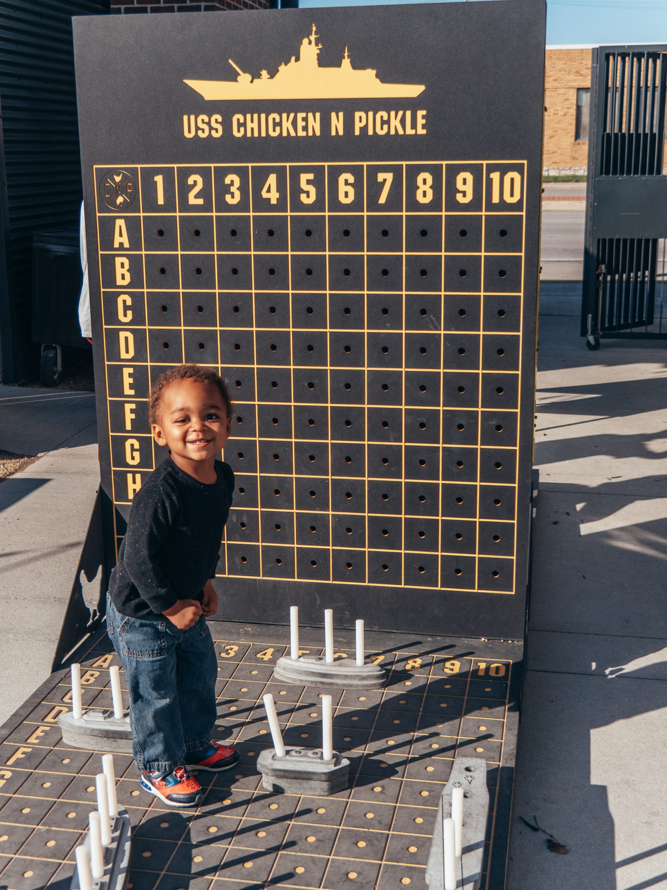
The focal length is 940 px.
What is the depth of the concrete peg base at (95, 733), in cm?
354.3
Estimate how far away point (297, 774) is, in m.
3.254
